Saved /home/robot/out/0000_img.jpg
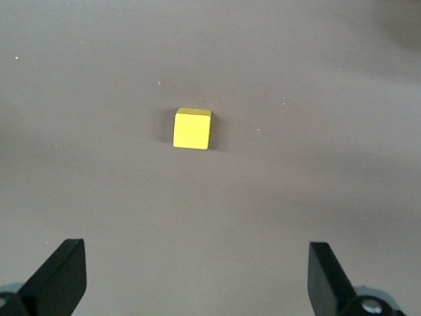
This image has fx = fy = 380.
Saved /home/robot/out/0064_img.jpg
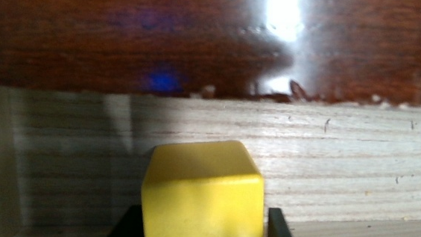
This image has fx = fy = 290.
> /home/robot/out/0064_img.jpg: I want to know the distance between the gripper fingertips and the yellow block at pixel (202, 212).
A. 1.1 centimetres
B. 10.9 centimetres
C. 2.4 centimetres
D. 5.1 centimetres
D
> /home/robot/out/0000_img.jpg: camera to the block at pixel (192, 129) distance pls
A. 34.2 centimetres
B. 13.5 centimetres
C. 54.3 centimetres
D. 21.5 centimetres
C
